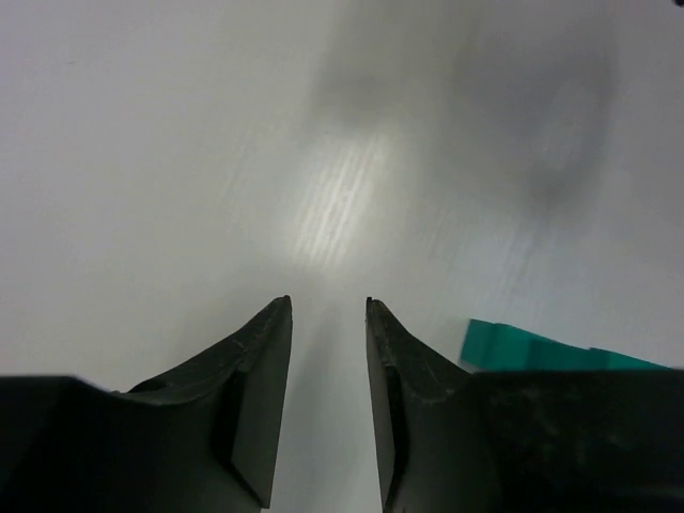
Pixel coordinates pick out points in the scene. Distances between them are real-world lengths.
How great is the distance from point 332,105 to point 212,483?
210mm

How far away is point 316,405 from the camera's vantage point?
22.7 cm

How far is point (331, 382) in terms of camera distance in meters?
0.229

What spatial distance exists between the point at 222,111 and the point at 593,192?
22.6 cm

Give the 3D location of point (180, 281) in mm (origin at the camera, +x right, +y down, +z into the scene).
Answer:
(-88, 13, 221)

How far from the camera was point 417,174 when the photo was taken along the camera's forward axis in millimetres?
242

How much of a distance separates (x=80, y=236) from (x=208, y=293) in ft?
0.236

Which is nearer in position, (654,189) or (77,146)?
(77,146)

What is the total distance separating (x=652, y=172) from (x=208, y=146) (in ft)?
0.890

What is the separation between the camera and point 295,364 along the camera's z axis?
22.7cm

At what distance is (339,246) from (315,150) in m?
0.056

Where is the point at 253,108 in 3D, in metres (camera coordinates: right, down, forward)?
(-0.051, -0.082, 0.232)

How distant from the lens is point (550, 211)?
25.2 cm

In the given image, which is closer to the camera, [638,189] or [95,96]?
[95,96]

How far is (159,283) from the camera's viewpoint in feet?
0.722

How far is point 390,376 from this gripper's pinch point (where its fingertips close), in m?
0.068

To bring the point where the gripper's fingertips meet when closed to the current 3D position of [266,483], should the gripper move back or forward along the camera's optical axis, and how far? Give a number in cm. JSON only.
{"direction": "back", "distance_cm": 4.1}

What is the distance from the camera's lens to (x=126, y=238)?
21.9 centimetres

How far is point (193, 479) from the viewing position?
0.063 meters

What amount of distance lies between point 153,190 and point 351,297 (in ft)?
0.397

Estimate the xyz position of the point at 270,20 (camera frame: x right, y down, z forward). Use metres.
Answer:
(-0.043, -0.134, 0.236)

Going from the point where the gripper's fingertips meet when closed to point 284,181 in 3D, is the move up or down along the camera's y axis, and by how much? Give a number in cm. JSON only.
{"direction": "up", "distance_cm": 6.0}

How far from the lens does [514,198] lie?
0.818 ft

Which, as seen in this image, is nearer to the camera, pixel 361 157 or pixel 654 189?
pixel 361 157

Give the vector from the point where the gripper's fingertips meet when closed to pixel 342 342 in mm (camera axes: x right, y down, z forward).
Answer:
(5, 29, 82)
